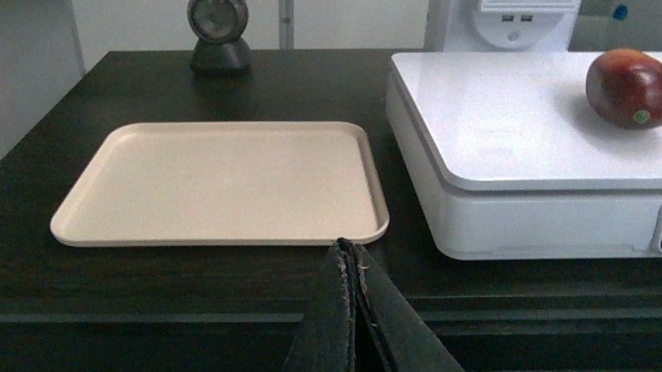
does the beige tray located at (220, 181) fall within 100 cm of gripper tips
yes
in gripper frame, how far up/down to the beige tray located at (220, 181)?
22.1 cm down
